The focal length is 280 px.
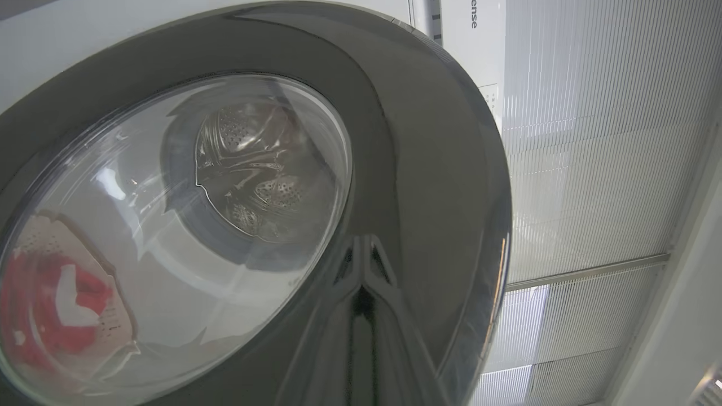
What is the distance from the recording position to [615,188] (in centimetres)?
163.1

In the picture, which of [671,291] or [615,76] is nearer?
[615,76]

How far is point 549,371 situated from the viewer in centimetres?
243.4

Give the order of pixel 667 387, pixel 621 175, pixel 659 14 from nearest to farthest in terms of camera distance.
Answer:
1. pixel 659 14
2. pixel 621 175
3. pixel 667 387

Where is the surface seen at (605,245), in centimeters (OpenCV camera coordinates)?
(164.9, 18.6, 183.2)

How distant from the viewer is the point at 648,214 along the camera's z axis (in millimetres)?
1728

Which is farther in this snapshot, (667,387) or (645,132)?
(667,387)

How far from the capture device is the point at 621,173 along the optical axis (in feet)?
5.208

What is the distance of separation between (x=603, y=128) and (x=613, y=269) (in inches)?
43.54

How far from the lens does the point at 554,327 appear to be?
2.184m

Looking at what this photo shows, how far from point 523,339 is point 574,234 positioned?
991 millimetres

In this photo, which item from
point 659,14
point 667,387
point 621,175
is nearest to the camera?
point 659,14

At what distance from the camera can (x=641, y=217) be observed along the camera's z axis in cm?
173.7

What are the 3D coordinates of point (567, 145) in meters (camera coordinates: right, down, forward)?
(1.127, -0.402, 1.497)

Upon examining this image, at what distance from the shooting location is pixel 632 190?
1.643 m

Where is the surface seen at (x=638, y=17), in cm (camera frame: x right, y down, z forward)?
(130.9, -96.0, 121.5)

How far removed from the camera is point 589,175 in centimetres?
158.7

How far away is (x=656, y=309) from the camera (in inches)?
81.17

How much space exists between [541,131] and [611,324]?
73.83 inches

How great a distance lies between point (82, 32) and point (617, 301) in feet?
10.029

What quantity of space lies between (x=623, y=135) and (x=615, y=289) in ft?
4.014

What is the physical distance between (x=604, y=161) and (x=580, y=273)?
84.1cm
